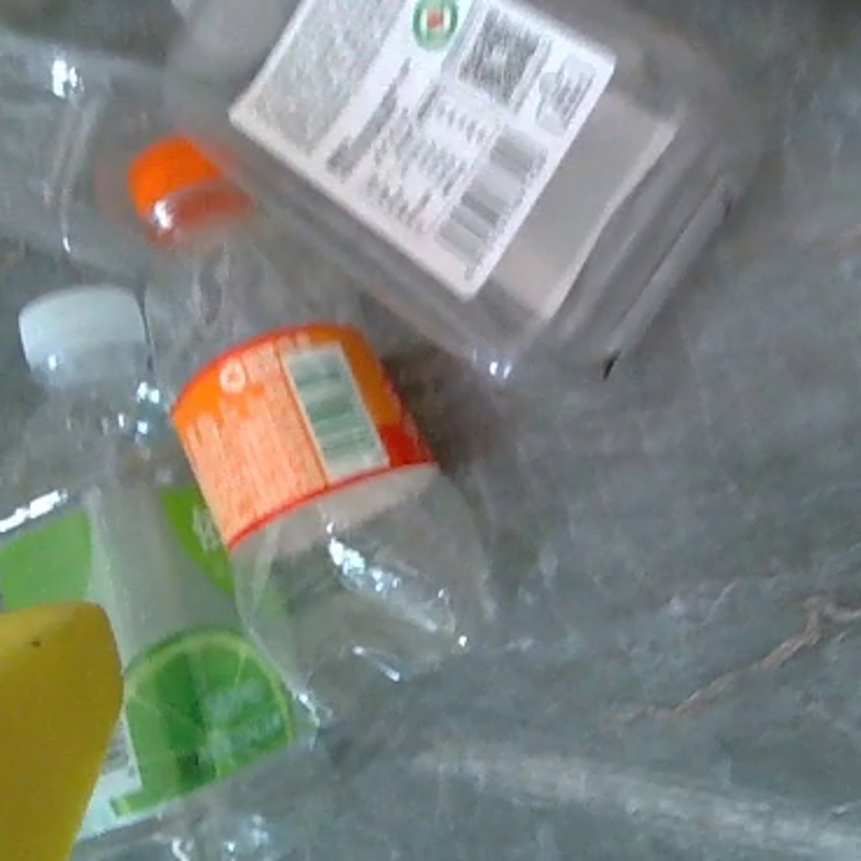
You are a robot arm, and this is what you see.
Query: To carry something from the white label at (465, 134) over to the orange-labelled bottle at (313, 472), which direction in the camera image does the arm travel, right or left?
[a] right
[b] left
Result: b
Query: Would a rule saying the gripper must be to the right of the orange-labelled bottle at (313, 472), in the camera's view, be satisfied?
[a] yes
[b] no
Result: a
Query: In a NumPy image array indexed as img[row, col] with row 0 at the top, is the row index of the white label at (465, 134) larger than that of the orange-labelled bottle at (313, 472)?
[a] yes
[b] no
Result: b
